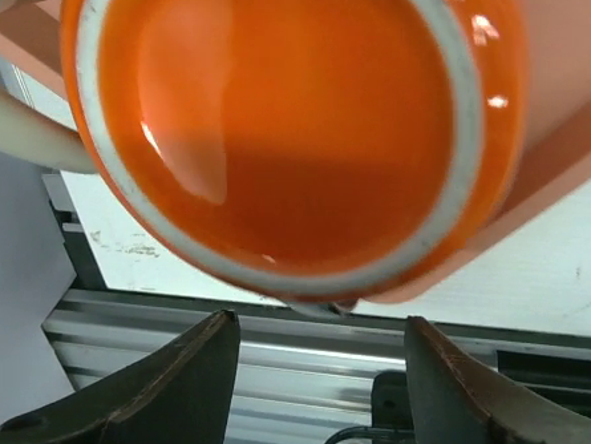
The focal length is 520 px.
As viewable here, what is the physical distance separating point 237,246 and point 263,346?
18.0cm

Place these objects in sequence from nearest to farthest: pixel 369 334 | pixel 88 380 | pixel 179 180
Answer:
pixel 179 180 < pixel 369 334 < pixel 88 380

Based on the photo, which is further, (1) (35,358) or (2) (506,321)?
(1) (35,358)

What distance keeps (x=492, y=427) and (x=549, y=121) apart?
0.119 m

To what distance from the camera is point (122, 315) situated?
0.299 metres

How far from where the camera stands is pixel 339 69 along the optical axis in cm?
8.2

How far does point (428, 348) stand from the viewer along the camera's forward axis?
10.9 cm

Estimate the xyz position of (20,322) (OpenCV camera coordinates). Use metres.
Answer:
(-0.150, 0.055, 0.291)

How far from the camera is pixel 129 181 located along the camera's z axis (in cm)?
10.4

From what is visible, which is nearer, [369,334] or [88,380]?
[369,334]

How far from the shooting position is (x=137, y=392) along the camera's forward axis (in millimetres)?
89

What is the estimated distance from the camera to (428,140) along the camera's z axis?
83mm

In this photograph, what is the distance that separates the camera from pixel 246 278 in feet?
0.350

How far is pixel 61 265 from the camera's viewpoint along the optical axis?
1.046ft

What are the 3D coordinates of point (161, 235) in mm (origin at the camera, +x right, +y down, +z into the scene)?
(-27, 3, 109)

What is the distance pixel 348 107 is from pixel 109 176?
0.050 metres

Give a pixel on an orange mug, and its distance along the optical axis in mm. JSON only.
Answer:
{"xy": [292, 113], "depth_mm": 89}

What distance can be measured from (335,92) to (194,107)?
25mm
